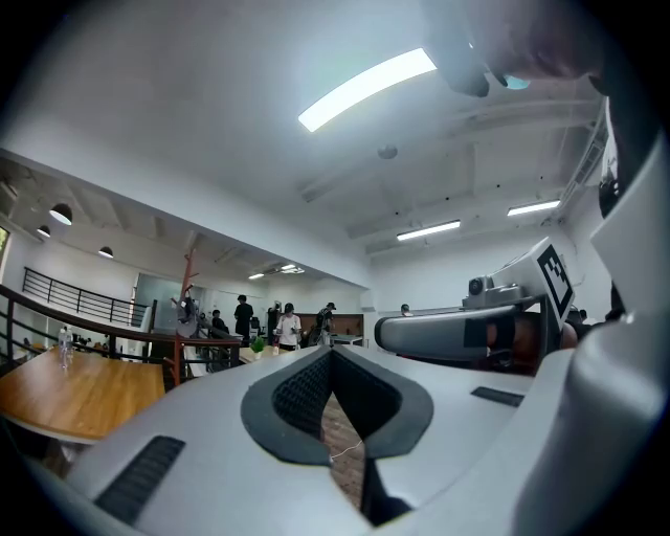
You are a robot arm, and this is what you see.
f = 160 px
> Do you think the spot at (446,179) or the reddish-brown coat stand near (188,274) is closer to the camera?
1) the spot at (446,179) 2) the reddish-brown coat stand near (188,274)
2
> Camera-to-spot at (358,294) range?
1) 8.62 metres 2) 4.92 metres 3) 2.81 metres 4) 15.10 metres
2
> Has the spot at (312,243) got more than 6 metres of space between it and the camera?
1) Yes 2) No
2
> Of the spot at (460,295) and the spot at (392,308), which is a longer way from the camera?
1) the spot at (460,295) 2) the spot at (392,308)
2
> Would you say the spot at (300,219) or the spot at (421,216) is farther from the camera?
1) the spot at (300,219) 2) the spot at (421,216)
2
